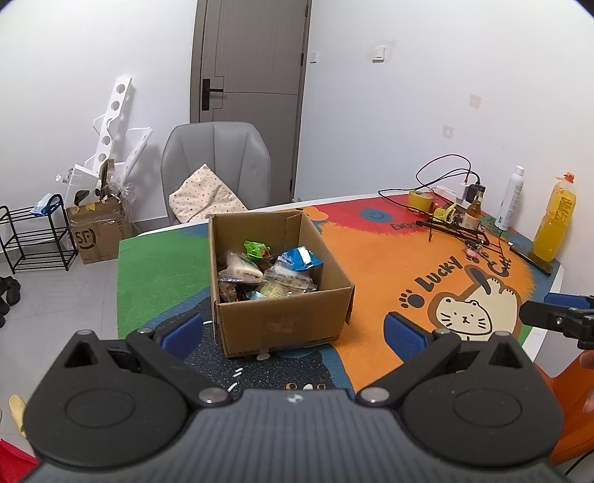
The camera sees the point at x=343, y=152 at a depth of 1707 mm.
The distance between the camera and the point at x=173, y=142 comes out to 1016 mm.
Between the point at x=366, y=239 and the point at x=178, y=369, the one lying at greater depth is the point at x=366, y=239.
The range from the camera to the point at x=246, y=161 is 1153 mm.
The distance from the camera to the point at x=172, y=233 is 569 mm.
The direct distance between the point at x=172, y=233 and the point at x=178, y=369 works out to 557 mm.
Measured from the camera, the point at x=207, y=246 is 540 mm away.
